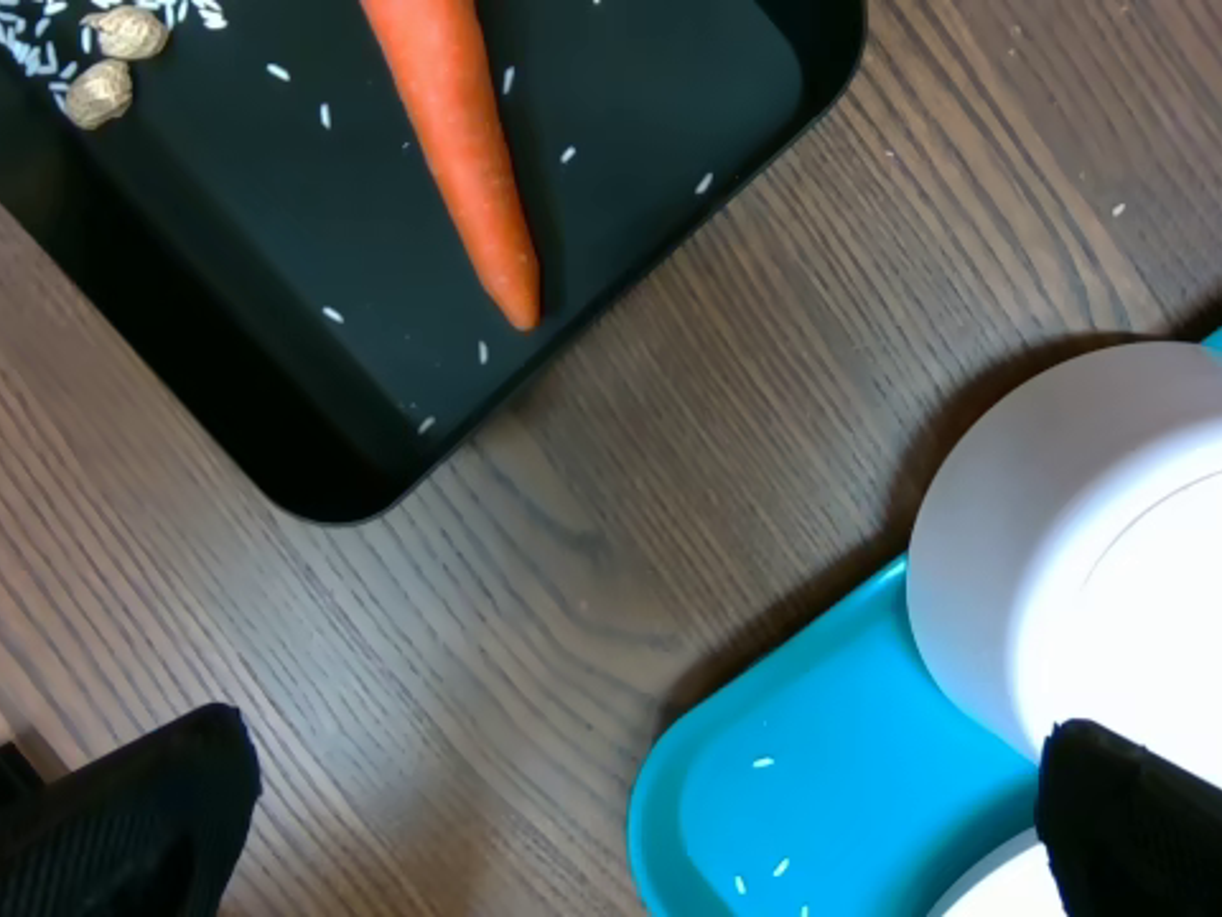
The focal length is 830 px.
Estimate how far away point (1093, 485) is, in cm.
17.0
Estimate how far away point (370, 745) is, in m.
0.260
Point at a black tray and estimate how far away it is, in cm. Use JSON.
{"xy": [230, 217], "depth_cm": 23.7}
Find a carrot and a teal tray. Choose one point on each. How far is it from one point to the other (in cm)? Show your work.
Carrot: pixel (462, 118), depth ≈ 20.8 cm
Teal tray: pixel (826, 778), depth ≈ 24.5 cm
Gap across the image ≈ 20.6 cm
Depth gap = 24.5 - 20.8 = 3.7 cm
Distance = sqrt(gap across the image^2 + depth gap^2) = sqrt(20.6^2 + 3.7^2) = 20.9 cm
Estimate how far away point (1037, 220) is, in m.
0.221
